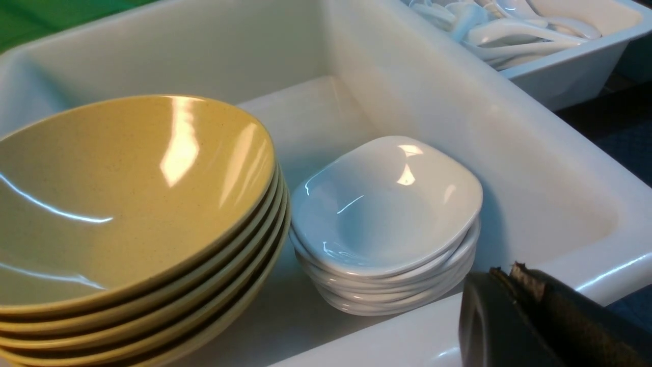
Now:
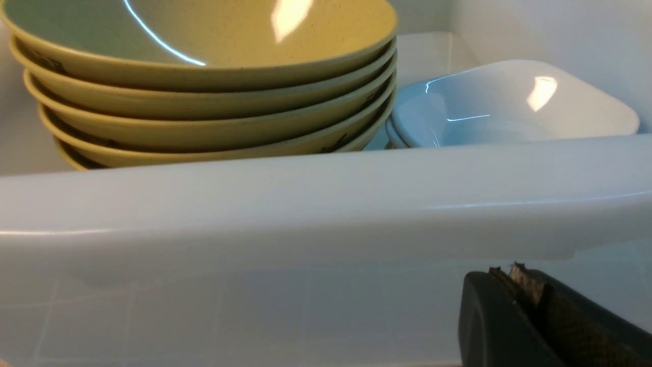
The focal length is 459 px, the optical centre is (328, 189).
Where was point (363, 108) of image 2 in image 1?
[262, 248]
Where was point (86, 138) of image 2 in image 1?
[30, 350]
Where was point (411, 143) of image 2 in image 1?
[312, 247]
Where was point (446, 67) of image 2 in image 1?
[335, 117]
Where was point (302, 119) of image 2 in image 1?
[212, 286]
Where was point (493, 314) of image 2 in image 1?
on the gripper
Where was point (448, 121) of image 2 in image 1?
[339, 213]
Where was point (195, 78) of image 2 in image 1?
[113, 296]
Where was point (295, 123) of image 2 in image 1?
[207, 291]
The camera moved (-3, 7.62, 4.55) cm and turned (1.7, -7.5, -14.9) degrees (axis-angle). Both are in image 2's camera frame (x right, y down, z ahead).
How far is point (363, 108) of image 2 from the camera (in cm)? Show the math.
In image 1: (262, 248)
Lens distortion: small
With the camera's turn undone = (262, 248) rotated by (-1.7, 7.5, 14.9) degrees = (307, 250)
Parallax in y = 250 - 108 = 142 px
Pixels from centre = 250 - 189 = 61 px
Depth = (focal length * move down - pixels from centre * move ahead) / parallax = (459 * 7.62 - 61 * 4.55) / 142 = (3497.58 - 277.55) / 142 = 3220.03 / 142 = 22.7 cm
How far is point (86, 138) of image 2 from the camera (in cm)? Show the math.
In image 1: (30, 350)
Lens distortion: small
With the camera's turn undone = (30, 350) rotated by (-1.7, 7.5, 14.9) degrees = (77, 283)
Parallax in y = 283 - 138 = 145 px
Pixels from centre = 283 - 189 = 94 px
Depth = (focal length * move down - pixels from centre * move ahead) / parallax = (459 * 7.62 - 94 * 4.55) / 145 = (3497.58 - 427.7) / 145 = 3069.88 / 145 = 21.2 cm
